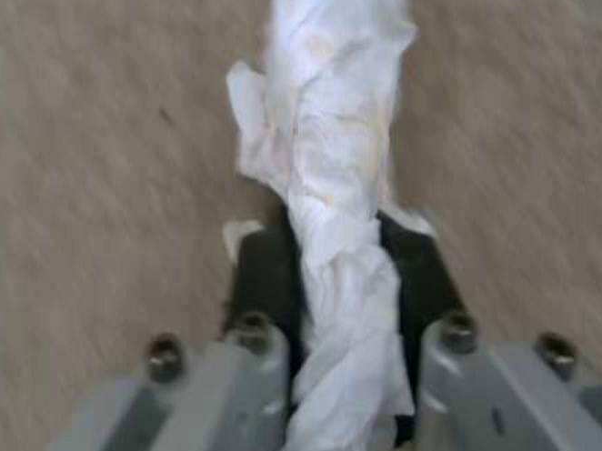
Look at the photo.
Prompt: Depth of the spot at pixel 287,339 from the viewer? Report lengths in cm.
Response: 9.6 cm.

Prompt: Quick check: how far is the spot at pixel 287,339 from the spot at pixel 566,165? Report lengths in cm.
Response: 11.0 cm.

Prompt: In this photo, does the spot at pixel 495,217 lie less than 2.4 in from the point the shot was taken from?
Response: No.

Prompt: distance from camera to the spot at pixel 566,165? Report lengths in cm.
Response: 14.8 cm.

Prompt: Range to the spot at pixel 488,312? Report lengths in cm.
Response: 14.2 cm.

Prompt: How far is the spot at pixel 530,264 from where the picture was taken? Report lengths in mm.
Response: 144 mm.

